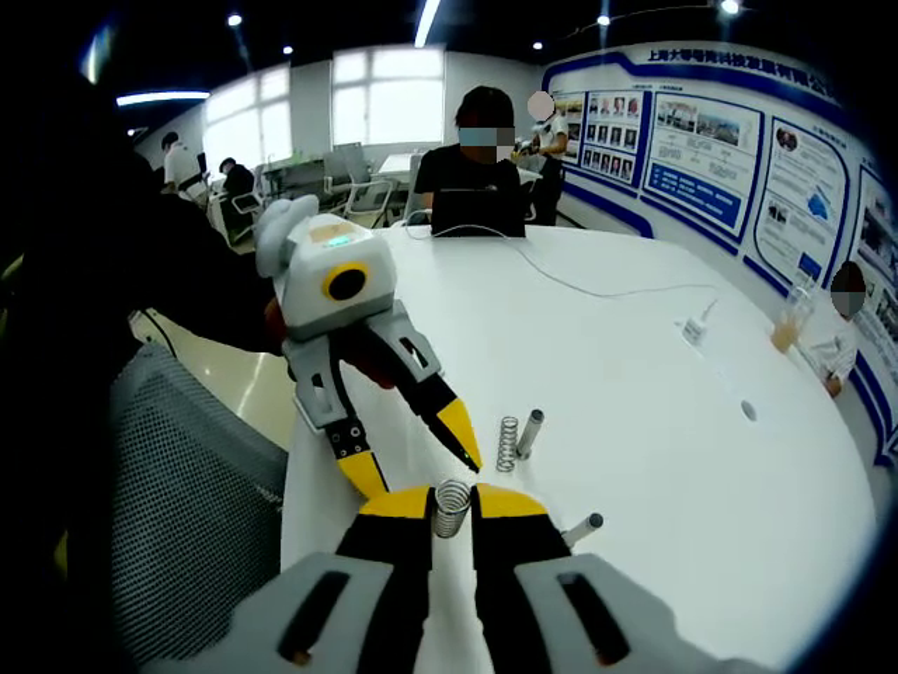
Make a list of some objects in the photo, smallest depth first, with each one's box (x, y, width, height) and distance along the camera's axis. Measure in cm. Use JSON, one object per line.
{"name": "metal pin", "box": [561, 513, 42, 36], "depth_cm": 14.6}
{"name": "metal pin", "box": [516, 409, 28, 52], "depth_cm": 23.6}
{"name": "white power adapter", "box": [682, 298, 35, 50], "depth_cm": 37.1}
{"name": "black laptop", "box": [431, 188, 94, 49], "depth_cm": 60.7}
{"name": "gray mesh chair", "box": [334, 143, 62, 80], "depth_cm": 215.3}
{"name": "wall poster", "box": [581, 90, 63, 95], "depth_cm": 218.7}
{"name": "gray mesh chair", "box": [321, 152, 31, 63], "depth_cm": 319.0}

